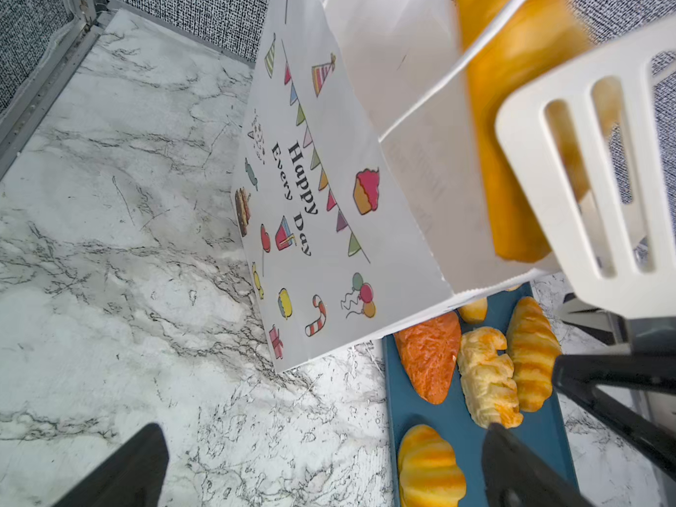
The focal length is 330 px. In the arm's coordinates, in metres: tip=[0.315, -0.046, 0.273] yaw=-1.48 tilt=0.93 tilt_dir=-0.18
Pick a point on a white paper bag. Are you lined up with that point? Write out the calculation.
White paper bag: at (364, 225)
Where the gripper would land if it went straight down: (223, 420)
Gap right in the image ≈ 0.035 m
Gap up in the image ≈ 0.086 m
Image right, in the arm's axes = (cos(yaw), sin(yaw)) = (cos(-1.48), sin(-1.48)) = (0.091, -0.996)
Image up, in the arm's axes = (-sin(yaw), cos(yaw)) = (0.996, 0.091)
Move = gap right × image right + gap up × image up = 0.035 × (0.091, -0.996) + 0.086 × (0.996, 0.091) = (0.089, -0.027) m
Target = tip + move = (0.315, -0.046) + (0.089, -0.027) = (0.404, -0.073) m
Distance to move = √(0.089² + (-0.027)²) = 0.093 m
Lined up (within 0.02 m)? 0.093 ≥ 0.02, so no
